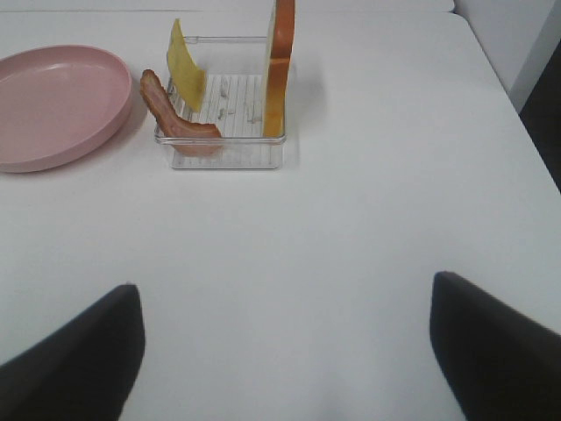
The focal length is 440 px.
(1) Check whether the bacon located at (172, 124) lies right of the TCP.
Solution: No
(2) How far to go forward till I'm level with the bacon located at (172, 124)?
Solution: Something like 34.9 centimeters.
